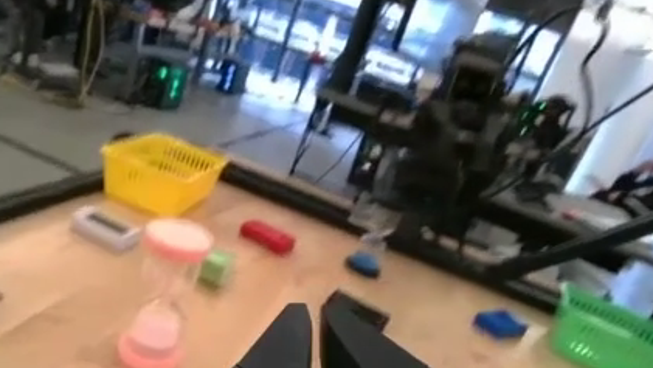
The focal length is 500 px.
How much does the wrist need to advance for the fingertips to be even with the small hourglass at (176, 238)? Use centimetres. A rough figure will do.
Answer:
Estimated 20cm.
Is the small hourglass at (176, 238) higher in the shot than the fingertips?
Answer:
Yes.
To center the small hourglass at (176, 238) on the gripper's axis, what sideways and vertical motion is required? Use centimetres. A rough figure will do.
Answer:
Move 7cm left and 6cm down.
